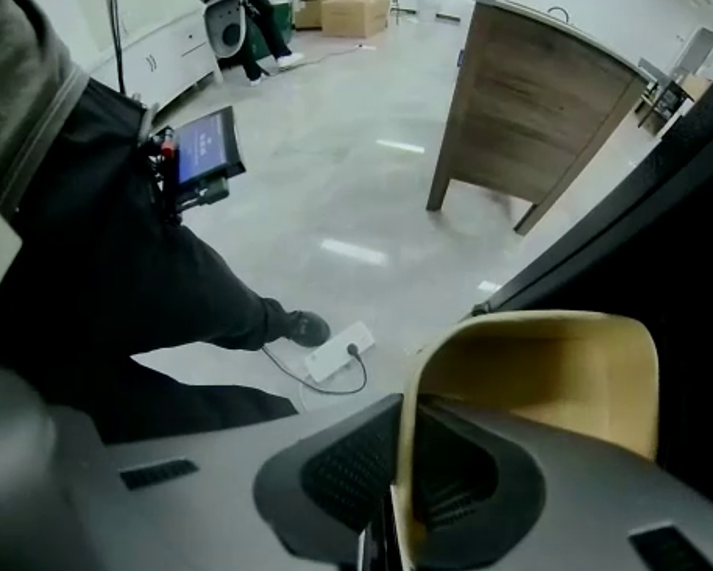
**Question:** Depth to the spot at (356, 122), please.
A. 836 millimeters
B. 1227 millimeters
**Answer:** B. 1227 millimeters

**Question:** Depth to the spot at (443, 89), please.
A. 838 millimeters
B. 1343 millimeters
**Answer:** B. 1343 millimeters

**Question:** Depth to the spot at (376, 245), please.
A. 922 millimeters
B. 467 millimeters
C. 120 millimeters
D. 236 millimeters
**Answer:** A. 922 millimeters

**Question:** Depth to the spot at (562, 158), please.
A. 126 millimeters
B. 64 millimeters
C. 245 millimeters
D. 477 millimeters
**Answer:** D. 477 millimeters

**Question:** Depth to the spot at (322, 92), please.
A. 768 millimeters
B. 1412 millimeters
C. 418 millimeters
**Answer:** B. 1412 millimeters

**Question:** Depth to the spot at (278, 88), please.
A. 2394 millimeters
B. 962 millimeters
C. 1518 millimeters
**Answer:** C. 1518 millimeters

